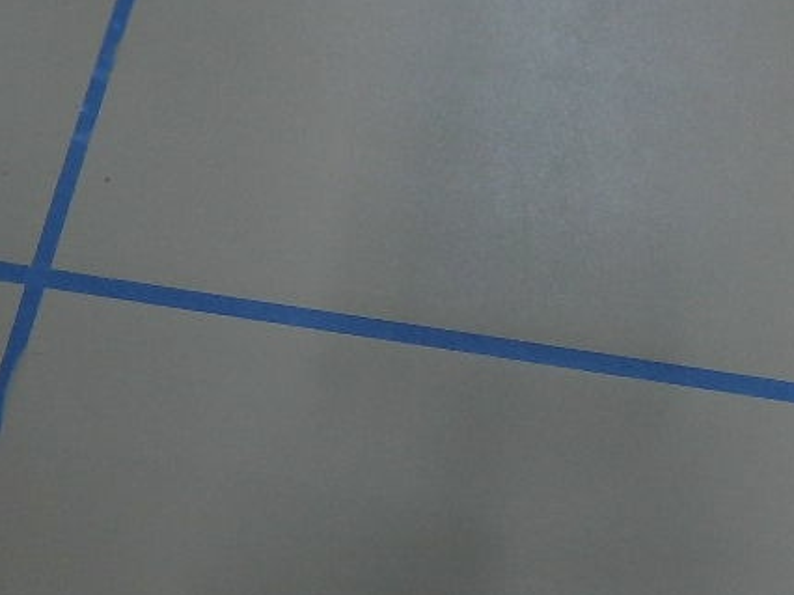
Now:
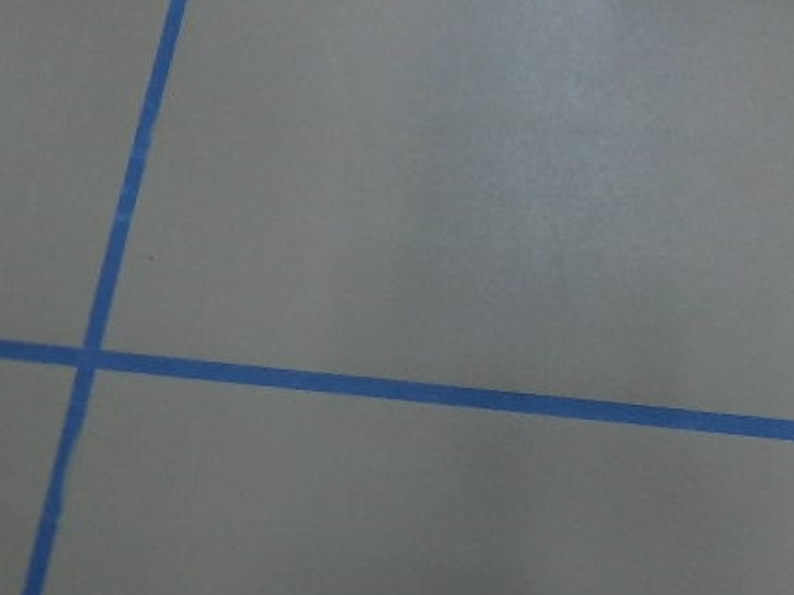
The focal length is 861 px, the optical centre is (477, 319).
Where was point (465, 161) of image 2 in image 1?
[434, 100]
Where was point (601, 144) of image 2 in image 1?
[572, 91]
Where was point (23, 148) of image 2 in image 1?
out of view
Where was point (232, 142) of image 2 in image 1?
[197, 67]
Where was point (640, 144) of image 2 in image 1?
[611, 93]
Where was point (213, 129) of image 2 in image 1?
[178, 53]
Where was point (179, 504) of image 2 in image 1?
[123, 428]
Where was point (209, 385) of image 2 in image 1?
[160, 310]
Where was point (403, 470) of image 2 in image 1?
[353, 406]
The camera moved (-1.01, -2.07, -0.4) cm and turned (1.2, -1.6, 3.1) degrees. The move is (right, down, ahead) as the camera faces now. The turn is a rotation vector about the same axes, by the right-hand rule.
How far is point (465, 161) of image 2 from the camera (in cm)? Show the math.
Match in image 1: (434, 100)
Lens distortion: small
Without the rotation = (434, 100) rotated by (-1.2, 1.6, -3.1) degrees = (447, 121)
Disparity in y = 121 − 161 = -40 px
Pixels from centre = 121 − 319 = -198 px
Depth = (focal length × move down − pixels from centre × move ahead) / disparity = (861 × (-2.07) − (-198) × (-0.4)) / (-40) = (-1782.27 − 79.2) / (-40) = -1861.47 / (-40) = 46.5 cm
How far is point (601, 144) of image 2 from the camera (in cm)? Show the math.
Match in image 1: (572, 91)
Lens distortion: small
Without the rotation = (572, 91) rotated by (-1.2, 1.6, -3.1) degrees = (584, 104)
Disparity in y = 104 − 144 = -40 px
Pixels from centre = 104 − 319 = -215 px
Depth = (focal length × move down − pixels from centre × move ahead) / disparity = (861 × (-2.07) − (-215) × (-0.4)) / (-40) = (-1782.27 − 86) / (-40) = -1868.27 / (-40) = 46.7 cm
